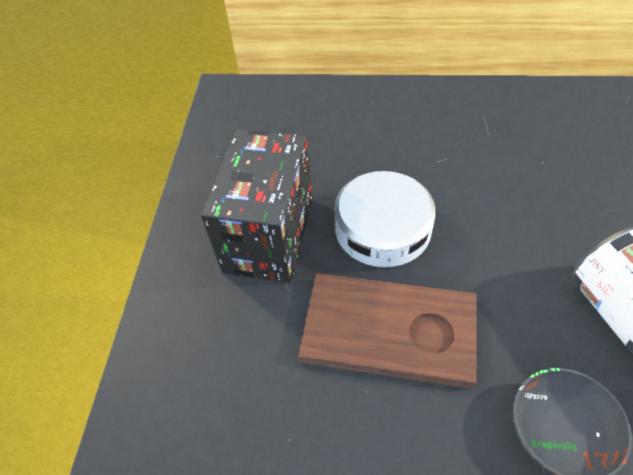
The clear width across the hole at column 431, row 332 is 33 millimeters.
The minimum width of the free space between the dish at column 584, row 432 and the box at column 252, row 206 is 191 millimeters.
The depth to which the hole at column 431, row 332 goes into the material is 5 millimeters.
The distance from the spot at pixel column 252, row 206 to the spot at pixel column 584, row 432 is 278 millimeters.
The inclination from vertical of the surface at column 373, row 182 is 90°.
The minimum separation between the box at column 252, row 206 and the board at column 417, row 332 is 21 millimeters.
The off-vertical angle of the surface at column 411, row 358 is 90°.
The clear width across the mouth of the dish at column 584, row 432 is 70 millimeters.
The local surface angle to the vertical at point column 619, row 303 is 21°.
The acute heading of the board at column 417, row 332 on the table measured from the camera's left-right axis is 10°.
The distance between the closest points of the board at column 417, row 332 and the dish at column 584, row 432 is 27 millimeters.
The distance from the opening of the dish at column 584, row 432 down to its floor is 16 millimeters.
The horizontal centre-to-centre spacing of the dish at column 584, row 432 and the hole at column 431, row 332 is 107 millimeters.
